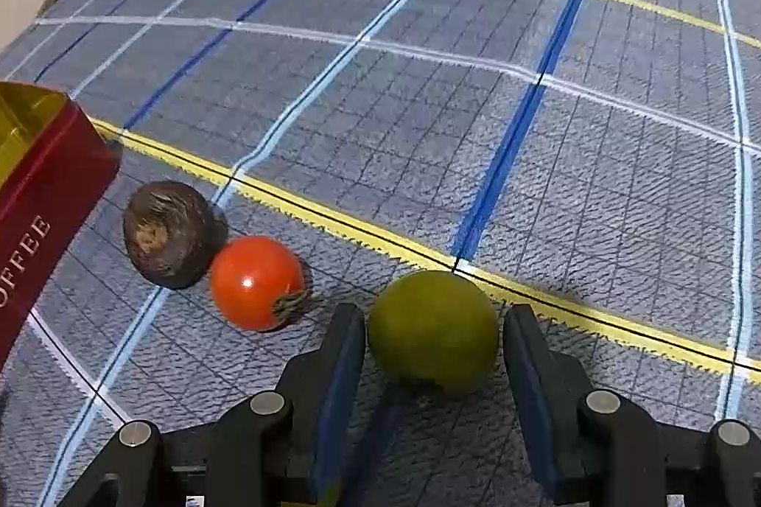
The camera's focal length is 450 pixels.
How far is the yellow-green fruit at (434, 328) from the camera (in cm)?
11.7
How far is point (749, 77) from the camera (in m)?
0.203
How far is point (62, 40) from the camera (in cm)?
33.2
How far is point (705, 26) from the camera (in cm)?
23.4
